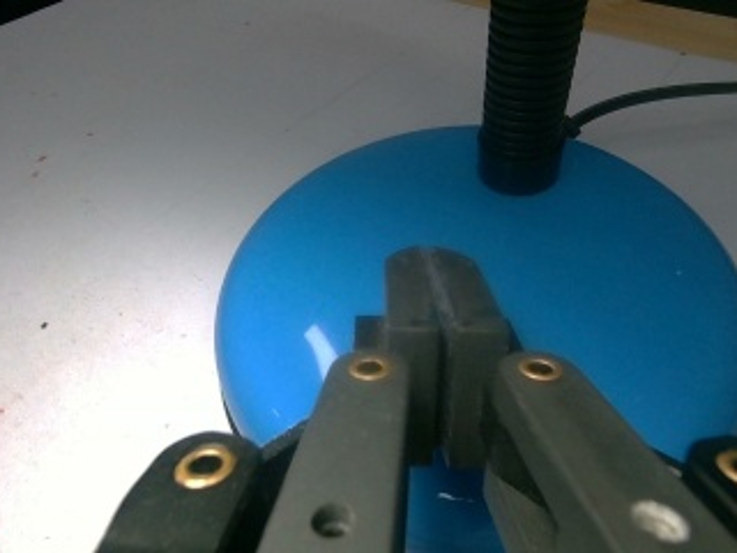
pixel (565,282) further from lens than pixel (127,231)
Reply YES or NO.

NO

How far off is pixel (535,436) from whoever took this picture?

5.9 cm

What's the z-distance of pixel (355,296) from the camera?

12.6 cm

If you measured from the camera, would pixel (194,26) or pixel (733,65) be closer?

pixel (733,65)

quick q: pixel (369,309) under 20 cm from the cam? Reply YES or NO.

YES

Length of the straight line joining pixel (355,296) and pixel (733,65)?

23.0 cm

